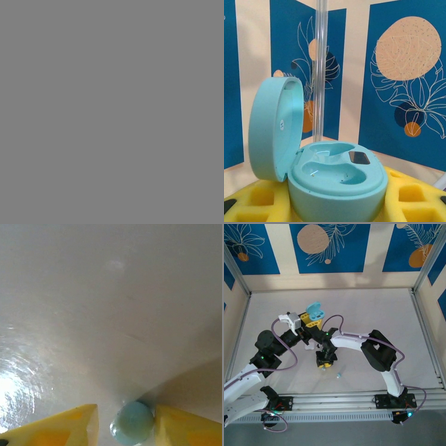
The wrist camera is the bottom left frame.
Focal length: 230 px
[request] In the real world, how wide is the earbud near (133, 423)? Measure in mm. Answer in JSON.
[reply] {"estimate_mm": 18}
